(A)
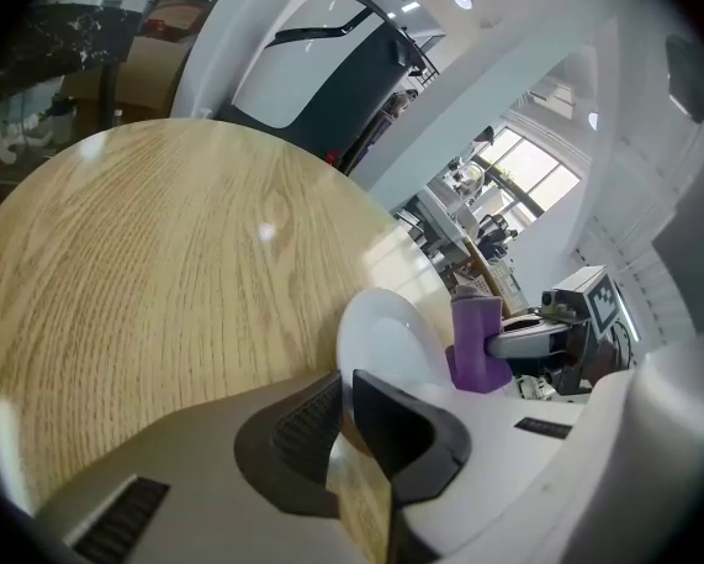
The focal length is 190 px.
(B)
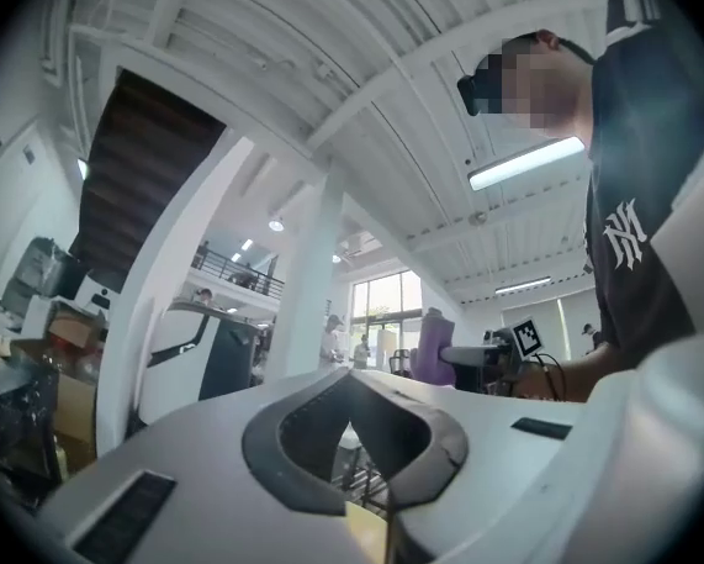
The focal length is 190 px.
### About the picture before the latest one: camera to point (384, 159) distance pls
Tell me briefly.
664 mm from the camera.

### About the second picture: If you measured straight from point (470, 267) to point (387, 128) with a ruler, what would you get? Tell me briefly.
roughly 2868 mm

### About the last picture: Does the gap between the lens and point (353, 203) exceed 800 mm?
Yes.

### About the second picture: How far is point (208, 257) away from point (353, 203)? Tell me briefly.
Roughly 5527 mm.

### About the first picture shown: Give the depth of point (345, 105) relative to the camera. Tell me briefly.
About 690 mm from the camera.

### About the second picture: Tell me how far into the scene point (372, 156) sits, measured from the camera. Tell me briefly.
Roughly 1501 mm.

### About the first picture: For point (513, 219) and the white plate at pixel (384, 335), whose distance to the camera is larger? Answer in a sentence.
Point (513, 219) is farther.

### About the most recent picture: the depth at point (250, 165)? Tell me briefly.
Around 3845 mm.

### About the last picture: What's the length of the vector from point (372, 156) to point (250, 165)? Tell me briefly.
Somewhere around 4005 mm.

